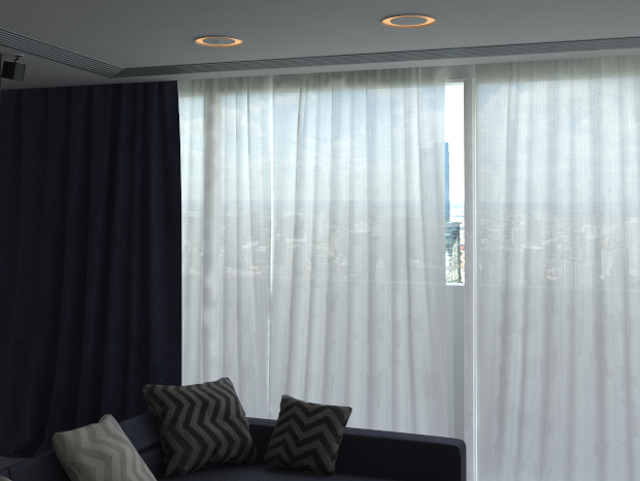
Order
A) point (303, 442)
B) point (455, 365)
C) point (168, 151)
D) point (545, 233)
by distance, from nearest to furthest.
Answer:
point (303, 442), point (545, 233), point (455, 365), point (168, 151)

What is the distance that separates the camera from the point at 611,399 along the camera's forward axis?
515cm

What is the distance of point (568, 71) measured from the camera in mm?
5202

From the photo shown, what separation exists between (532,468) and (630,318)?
999mm

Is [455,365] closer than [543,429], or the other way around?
[543,429]

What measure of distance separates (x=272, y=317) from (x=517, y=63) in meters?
2.15

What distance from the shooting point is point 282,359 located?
5815 millimetres

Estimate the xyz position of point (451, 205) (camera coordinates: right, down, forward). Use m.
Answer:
(0.79, -0.21, 5.55)

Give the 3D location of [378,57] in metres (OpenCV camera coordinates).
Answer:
(0.33, -1.02, 5.04)

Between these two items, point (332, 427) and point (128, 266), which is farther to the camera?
point (128, 266)

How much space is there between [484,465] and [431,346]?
0.71 metres

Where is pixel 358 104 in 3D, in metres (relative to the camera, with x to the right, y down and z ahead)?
(0.24, -0.84, 5.64)

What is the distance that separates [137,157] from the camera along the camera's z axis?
601 cm

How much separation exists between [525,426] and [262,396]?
5.26 feet

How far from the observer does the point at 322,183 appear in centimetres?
572

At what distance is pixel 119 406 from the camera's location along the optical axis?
20.0 feet

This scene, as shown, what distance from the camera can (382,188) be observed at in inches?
221

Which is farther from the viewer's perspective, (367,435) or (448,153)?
(448,153)

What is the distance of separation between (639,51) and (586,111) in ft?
1.48

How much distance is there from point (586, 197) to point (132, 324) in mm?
2961

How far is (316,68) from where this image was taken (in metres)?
5.44

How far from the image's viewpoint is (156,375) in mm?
5967

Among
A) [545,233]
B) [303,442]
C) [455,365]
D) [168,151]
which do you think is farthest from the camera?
[168,151]
